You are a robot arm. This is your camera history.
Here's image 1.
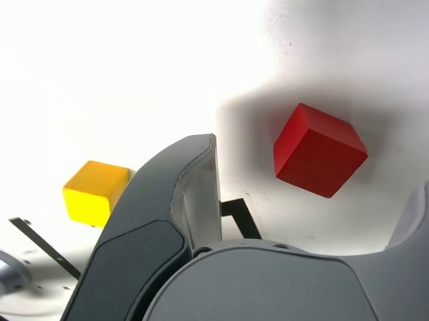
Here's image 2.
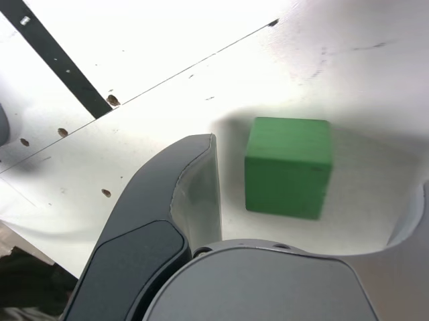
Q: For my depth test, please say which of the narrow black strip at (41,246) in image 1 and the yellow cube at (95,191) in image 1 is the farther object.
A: the narrow black strip
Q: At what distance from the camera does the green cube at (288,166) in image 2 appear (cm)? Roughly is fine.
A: approximately 12 cm
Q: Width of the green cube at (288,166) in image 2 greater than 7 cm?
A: no
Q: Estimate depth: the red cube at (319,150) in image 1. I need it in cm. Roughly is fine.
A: approximately 15 cm
